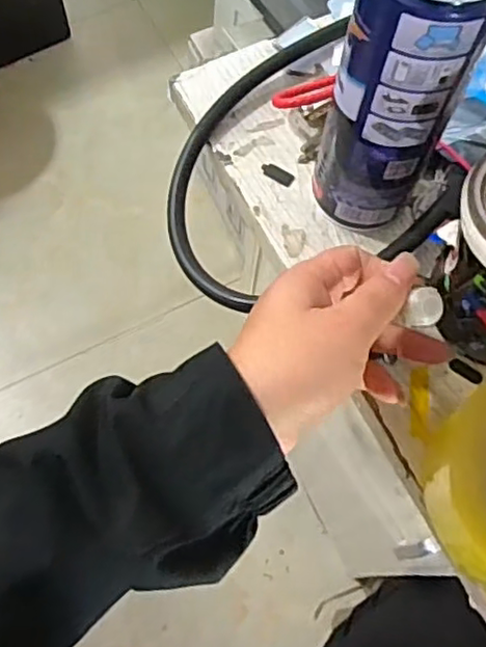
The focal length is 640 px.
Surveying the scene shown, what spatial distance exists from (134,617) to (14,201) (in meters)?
0.783

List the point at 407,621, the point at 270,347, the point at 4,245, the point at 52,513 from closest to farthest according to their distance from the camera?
the point at 52,513 → the point at 270,347 → the point at 407,621 → the point at 4,245

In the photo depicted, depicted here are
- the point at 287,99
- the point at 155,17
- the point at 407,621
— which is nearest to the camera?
the point at 287,99

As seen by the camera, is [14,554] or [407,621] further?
[407,621]

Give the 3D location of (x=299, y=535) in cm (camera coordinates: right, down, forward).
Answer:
(7.9, 31.0, 105.4)

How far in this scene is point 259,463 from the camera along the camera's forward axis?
29.2 centimetres

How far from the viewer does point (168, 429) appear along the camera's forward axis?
0.932 feet

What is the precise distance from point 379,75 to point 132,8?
4.576 feet

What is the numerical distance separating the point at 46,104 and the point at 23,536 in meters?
1.337

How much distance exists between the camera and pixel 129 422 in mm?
287

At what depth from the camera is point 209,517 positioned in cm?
28.8

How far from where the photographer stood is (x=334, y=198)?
416 mm

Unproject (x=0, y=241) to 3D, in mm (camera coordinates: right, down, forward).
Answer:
(-487, -163, 1241)

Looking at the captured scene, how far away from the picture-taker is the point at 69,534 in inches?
10.69

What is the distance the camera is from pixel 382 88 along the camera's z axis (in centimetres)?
31.4

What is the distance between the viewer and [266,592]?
1.042 metres

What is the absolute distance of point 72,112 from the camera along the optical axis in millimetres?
1324

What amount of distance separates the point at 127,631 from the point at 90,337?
506 millimetres

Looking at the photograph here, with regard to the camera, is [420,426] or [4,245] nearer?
[420,426]

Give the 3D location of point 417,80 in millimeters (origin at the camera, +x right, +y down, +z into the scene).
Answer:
(82, -115, 300)

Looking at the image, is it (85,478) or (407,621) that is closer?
(85,478)

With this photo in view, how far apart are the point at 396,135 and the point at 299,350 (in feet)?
0.427

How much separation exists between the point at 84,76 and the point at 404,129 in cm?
130.0
